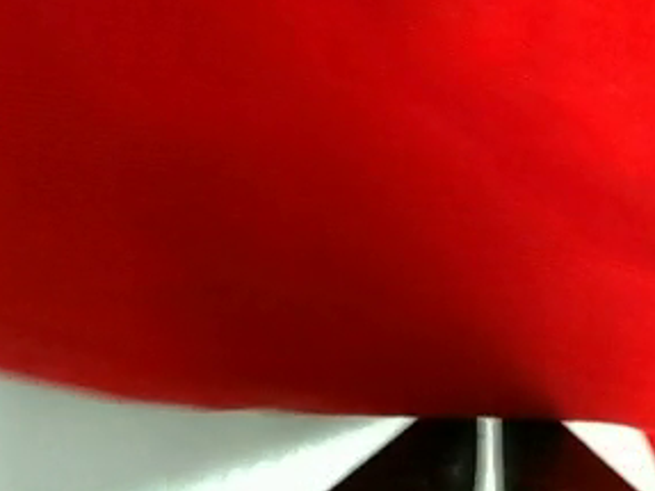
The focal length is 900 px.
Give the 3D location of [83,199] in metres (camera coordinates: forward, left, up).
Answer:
(0.116, 0.029, 0.006)

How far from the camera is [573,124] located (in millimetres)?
138

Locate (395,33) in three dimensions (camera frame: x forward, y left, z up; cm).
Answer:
(12.3, -1.0, 2.9)

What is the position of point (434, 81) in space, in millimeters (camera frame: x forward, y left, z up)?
(126, -15, 23)

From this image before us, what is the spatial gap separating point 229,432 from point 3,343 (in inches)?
1.42

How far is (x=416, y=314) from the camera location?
132 mm

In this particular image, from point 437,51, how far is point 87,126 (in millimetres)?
47

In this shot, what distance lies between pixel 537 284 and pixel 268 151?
0.156ft

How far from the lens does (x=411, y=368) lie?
0.440 ft

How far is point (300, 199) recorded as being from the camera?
12.3 cm

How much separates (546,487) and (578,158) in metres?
0.07

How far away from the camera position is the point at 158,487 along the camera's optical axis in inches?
5.36

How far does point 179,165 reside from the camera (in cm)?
11.8

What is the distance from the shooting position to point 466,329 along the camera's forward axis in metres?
0.13

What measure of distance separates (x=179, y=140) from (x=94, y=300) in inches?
0.92

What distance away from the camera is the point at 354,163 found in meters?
0.12

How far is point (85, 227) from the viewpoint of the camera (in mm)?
117

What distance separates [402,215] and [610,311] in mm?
43
